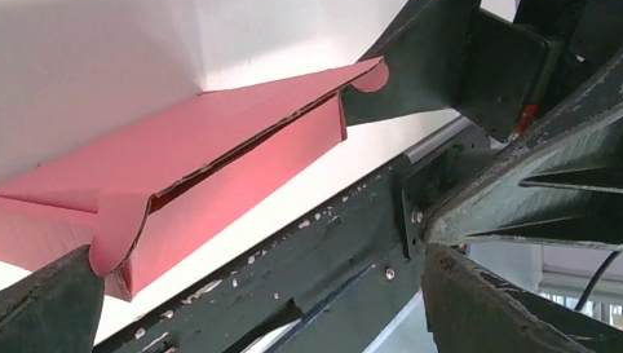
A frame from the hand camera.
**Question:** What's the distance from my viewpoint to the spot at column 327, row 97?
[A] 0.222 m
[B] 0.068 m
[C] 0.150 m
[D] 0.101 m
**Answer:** A

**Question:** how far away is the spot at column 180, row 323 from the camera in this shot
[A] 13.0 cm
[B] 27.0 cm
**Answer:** B

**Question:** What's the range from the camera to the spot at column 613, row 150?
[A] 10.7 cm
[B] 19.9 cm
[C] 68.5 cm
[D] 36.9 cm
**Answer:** B

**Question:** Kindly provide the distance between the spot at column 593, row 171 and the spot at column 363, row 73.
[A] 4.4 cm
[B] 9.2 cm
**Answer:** B

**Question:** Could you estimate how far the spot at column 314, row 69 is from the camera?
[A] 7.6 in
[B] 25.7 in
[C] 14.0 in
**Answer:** C

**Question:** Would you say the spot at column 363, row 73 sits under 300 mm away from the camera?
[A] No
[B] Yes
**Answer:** B

